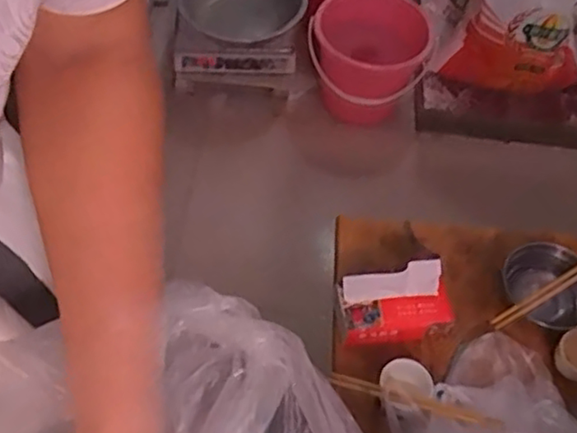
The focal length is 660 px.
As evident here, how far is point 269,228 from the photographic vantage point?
182.1cm

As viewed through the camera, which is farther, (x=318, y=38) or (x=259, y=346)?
(x=318, y=38)

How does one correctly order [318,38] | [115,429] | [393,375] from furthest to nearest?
[318,38] > [393,375] > [115,429]

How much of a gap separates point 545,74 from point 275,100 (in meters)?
0.74

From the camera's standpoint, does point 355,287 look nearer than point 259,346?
No

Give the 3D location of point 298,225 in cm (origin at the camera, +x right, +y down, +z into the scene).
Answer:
(2.7, 2.4, 181.9)

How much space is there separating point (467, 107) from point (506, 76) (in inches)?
5.28

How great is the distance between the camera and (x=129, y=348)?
0.37 meters

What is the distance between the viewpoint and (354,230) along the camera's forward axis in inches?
41.76

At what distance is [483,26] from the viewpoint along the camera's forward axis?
1.69 metres

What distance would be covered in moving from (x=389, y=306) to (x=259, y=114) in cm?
104.3

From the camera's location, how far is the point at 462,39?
1807 mm

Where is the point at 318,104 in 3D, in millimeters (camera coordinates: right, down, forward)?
(86, -326, 1938)

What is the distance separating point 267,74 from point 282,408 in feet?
4.91

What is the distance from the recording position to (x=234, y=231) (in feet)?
5.96

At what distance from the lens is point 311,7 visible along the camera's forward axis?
5.877 feet

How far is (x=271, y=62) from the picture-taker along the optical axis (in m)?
1.82

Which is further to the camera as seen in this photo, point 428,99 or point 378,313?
point 428,99

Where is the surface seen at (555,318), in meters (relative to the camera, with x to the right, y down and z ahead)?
(0.398, 0.153, 0.990)

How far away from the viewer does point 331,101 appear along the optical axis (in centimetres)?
195.2

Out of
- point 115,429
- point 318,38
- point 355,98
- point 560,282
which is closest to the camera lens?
point 115,429

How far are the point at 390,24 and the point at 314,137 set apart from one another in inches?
14.54

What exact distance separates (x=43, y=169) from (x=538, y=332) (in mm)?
825
